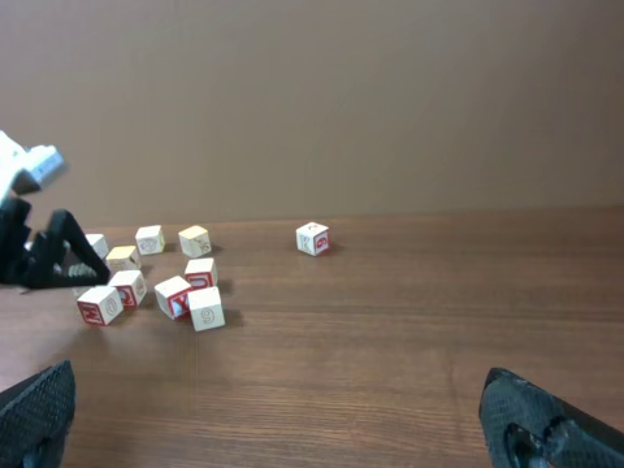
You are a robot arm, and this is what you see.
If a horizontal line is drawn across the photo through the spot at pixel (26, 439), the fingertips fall above it.
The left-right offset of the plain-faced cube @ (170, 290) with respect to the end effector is 11.3 cm left.
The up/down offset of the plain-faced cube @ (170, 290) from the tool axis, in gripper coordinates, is 16.4 cm down.
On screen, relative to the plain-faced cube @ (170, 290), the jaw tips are lower.
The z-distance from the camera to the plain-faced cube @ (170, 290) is 43.7 cm.
